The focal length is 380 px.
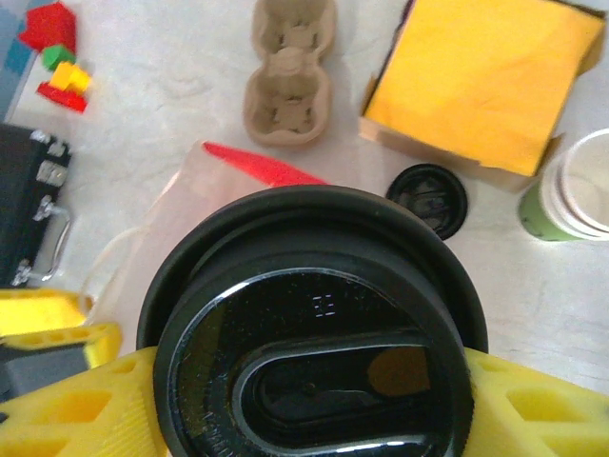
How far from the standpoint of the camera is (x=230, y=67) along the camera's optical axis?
543mm

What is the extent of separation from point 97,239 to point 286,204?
540 mm

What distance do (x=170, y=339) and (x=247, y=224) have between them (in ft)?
0.097

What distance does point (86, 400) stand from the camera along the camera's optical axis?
2.77 inches

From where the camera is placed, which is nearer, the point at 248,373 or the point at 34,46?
the point at 248,373

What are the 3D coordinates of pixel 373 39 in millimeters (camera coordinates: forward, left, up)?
(509, -101, 260)

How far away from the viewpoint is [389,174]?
47.5 cm

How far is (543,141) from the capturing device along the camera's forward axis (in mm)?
407

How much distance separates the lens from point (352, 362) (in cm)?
8.1

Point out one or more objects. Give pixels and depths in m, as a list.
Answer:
- takeout coffee (314, 286): 0.076 m

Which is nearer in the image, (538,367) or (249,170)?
(249,170)

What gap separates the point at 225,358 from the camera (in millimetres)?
79

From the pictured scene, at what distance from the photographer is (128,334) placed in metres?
0.239

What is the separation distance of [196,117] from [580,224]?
476 millimetres

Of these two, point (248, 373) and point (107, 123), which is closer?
point (248, 373)

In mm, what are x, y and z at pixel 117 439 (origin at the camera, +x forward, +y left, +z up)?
(67, 33, -38)

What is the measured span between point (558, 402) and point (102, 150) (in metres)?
0.621

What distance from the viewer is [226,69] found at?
0.543 meters
